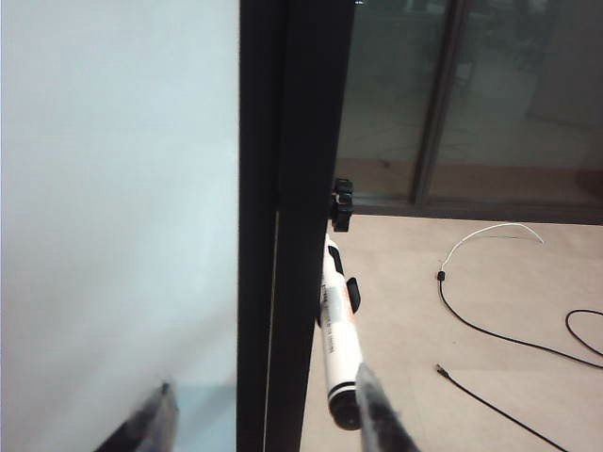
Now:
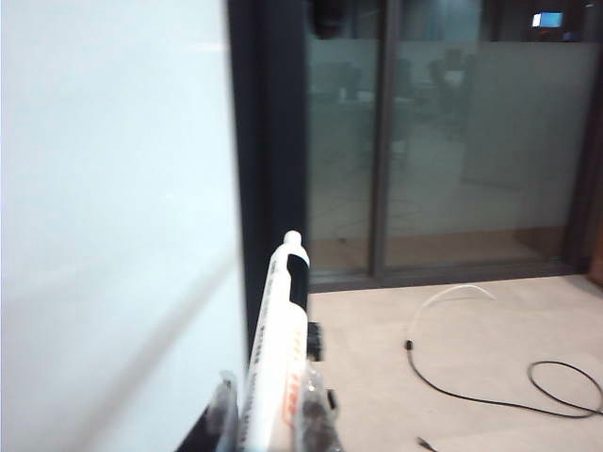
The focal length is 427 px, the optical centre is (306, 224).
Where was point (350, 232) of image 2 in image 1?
[395, 154]
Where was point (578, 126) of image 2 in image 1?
out of view
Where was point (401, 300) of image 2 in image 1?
[440, 232]
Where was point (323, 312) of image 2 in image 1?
[356, 233]
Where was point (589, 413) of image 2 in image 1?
out of view
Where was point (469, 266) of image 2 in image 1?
[520, 205]
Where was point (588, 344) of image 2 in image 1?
out of view
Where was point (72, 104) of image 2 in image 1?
out of view
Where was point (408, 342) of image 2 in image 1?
[441, 273]
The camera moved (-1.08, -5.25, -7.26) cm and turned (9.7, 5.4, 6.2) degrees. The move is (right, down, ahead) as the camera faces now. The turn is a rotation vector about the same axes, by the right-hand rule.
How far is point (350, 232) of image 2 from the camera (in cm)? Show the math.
In image 1: (395, 154)
Lens distortion: small
Without the rotation = (395, 154) rotated by (-9.7, -5.4, -6.2) degrees = (349, 221)
Parallax in y = 221 - 232 = -11 px
Pixels from centre = 221 - 224 = -3 px
Depth = (focal length * move down - pixels from centre * move ahead) / parallax = (427 * (-5.25) - (-3) * (-7.26)) / (-11) = (-2241.75 - 21.78) / (-11) = -2263.53 / (-11) = 205.8 cm
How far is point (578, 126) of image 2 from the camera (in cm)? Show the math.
In image 1: out of view, so can't triangulate
Estimated depth ≈ 205.5 cm
